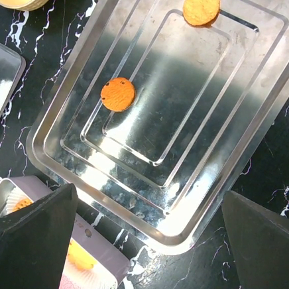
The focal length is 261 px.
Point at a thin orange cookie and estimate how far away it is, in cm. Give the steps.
Position in the image: (117, 94)
Endpoints: (105, 106), (130, 82)
Size in the image = sqrt((130 - 105)^2 + (106 - 82)^2) = 35 px
True size: about 4.4 cm
Depth = focal length * true size / size in the image = 261 * 4.4 / 35 = 32.8 cm
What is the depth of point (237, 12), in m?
0.300
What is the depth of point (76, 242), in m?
0.297
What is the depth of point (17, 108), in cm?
36.5
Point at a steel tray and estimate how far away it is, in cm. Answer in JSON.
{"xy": [200, 139], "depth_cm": 31.1}
